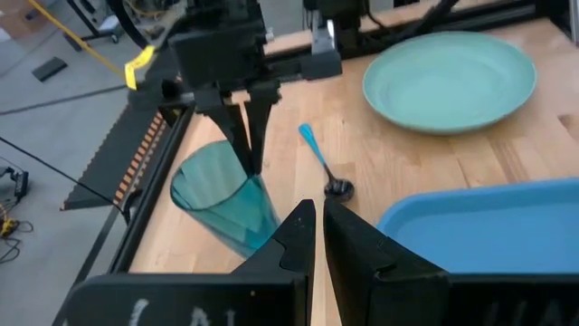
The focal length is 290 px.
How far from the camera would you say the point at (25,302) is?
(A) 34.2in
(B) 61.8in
(B)
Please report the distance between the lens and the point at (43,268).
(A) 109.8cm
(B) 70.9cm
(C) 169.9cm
(C)
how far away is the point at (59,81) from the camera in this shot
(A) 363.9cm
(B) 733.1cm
(A)
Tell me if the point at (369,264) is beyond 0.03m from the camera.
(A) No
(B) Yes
(B)
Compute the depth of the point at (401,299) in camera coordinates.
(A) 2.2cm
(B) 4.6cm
(B)
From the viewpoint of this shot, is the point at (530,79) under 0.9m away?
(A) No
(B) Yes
(B)
